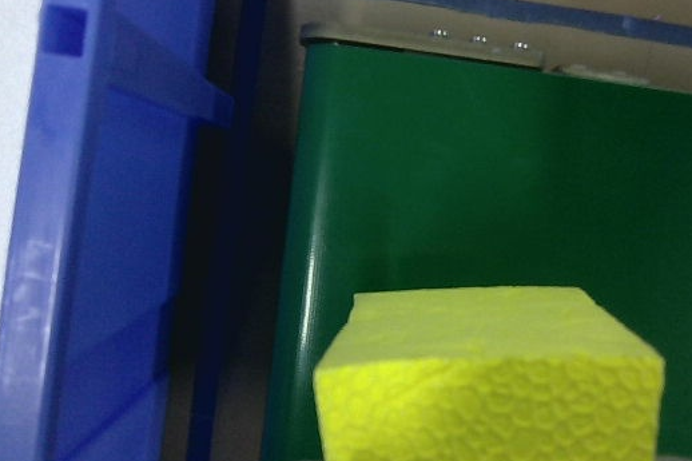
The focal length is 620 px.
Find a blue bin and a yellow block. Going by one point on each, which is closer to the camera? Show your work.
Blue bin: pixel (120, 96), depth ~ 15.1 cm
Yellow block: pixel (477, 404), depth ~ 11.8 cm
Compare the depths: 11.8 < 15.1
Closer to the camera: yellow block
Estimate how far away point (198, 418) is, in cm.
25.8
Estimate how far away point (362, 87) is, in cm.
19.8
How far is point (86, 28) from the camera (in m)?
0.127
